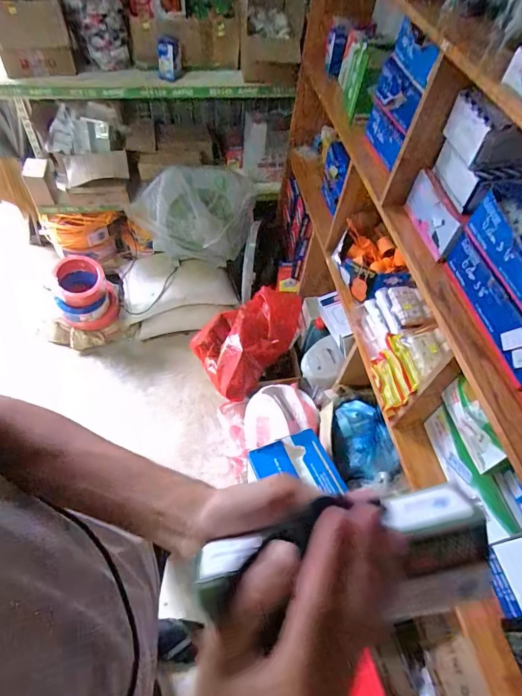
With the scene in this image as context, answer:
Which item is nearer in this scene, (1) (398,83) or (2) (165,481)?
(2) (165,481)

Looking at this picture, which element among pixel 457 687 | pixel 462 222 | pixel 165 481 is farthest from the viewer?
pixel 457 687

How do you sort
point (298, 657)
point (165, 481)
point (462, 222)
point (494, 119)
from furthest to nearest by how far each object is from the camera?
point (462, 222)
point (494, 119)
point (165, 481)
point (298, 657)

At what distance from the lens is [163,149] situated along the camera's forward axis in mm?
1954

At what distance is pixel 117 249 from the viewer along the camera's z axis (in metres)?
1.988

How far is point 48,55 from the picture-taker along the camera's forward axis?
1852 millimetres

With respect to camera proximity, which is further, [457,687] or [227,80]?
[227,80]

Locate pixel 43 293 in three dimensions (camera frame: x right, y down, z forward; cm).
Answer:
(-105.7, -25.7, 189.3)

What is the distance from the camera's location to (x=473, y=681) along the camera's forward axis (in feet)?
2.832

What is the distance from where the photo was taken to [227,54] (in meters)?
1.642

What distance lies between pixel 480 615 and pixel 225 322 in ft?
4.072

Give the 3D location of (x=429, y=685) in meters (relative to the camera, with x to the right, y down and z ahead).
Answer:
(0.397, 0.801, 0.887)

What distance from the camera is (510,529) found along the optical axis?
0.706 m

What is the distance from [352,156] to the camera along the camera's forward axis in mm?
1060

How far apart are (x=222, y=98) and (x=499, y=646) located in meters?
1.888

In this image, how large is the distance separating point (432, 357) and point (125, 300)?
1.385m

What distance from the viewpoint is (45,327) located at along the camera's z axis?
187.2cm

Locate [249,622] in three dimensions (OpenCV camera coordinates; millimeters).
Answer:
(-7, 151, 205)

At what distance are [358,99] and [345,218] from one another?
310 mm

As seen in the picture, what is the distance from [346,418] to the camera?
1.187 meters

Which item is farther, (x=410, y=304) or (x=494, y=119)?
(x=410, y=304)

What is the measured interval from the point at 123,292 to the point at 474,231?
153.0 centimetres

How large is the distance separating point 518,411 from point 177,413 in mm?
1266
